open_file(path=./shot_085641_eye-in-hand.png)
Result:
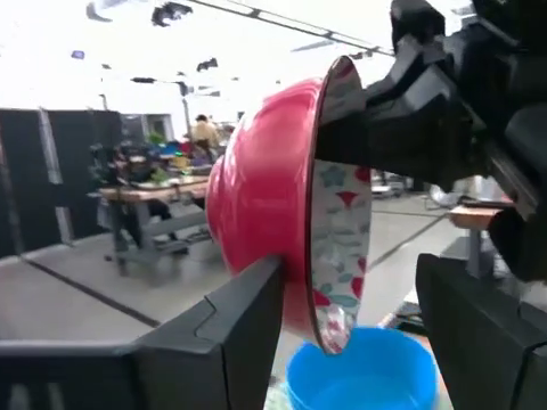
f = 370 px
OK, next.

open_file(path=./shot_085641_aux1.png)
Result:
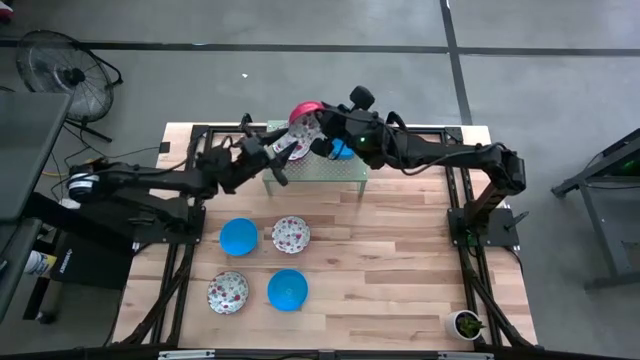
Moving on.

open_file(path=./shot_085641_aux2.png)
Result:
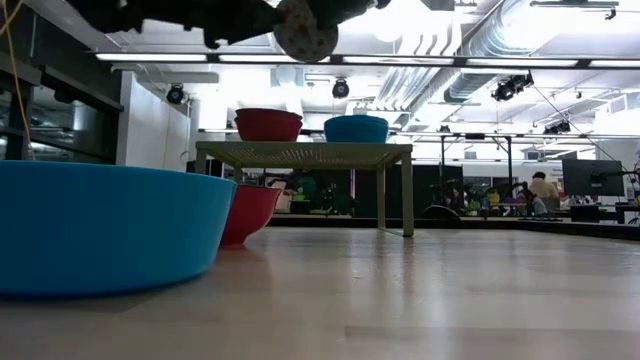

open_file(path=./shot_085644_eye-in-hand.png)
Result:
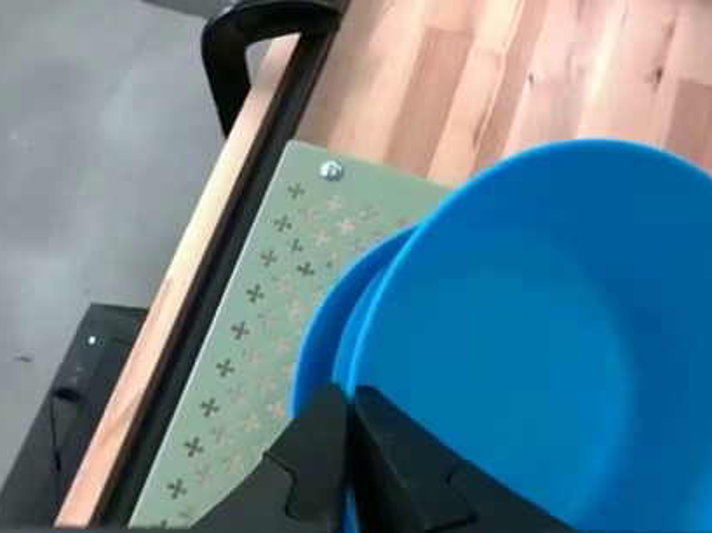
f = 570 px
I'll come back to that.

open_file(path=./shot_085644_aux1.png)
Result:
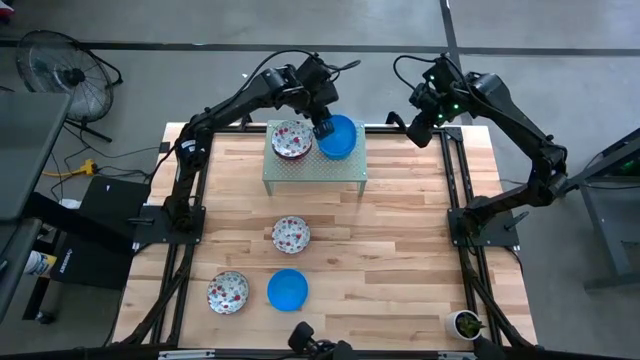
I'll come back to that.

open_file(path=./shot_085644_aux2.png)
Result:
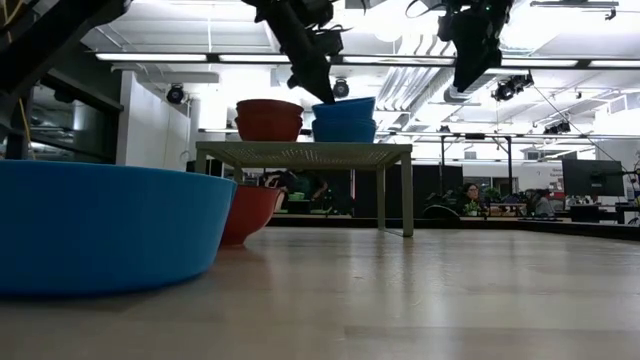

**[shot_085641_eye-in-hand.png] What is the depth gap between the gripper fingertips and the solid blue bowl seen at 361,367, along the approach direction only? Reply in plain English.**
For the fingertips to be even with the solid blue bowl seen at 361,367, the arm must advance 17.4 cm.

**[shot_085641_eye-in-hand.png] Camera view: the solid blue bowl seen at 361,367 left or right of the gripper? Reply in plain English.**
For alignment with the solid blue bowl seen at 361,367, the direction of travel is right.

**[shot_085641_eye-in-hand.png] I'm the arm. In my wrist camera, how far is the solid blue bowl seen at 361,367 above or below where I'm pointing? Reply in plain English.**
Viewed through the wrist-mounted camera, the solid blue bowl seen at 361,367 is displaced vertically from the gripper's boresight by 19.9 cm down.

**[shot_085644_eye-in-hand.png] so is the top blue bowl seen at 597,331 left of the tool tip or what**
no

